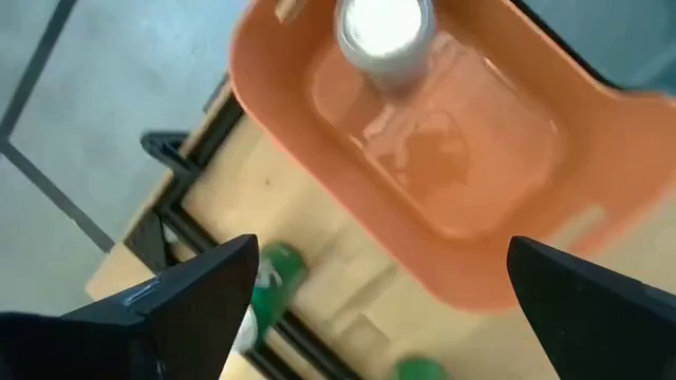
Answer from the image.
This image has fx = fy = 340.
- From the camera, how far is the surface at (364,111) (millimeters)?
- I'd say 344 millimetres.
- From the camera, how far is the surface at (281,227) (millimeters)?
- I'd say 384 millimetres.
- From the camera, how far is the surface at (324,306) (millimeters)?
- I'd say 388 millimetres.
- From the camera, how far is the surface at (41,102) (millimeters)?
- I'd say 1437 millimetres.
